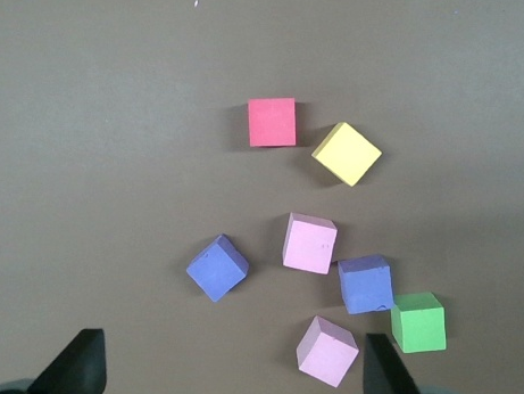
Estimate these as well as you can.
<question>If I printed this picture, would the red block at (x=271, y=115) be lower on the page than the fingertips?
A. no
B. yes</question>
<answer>A</answer>
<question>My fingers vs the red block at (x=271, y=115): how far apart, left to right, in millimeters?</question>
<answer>right by 20 mm</answer>
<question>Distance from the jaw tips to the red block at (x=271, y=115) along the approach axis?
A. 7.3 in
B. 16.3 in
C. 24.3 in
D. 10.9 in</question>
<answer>B</answer>
